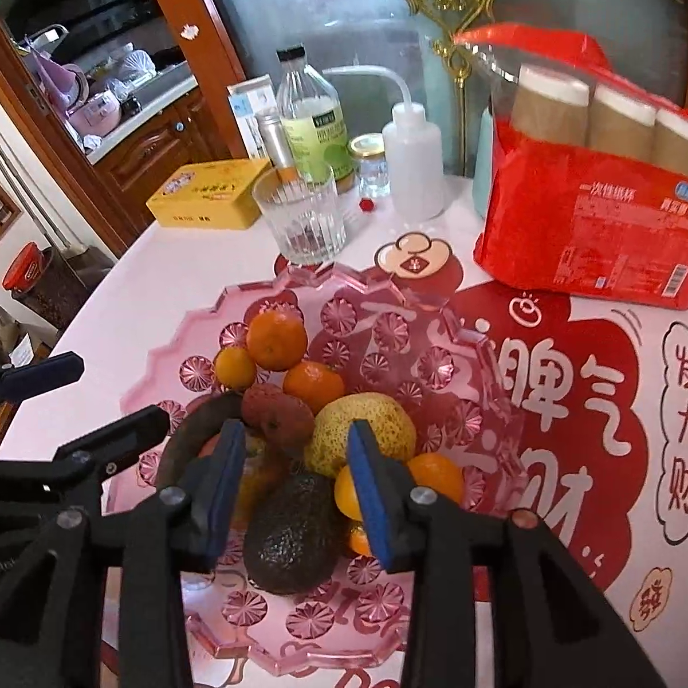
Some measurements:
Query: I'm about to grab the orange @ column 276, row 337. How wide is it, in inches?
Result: about 1.7 in
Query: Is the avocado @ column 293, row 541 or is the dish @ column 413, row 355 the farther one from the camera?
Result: the dish
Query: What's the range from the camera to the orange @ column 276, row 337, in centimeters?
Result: about 24.8 cm
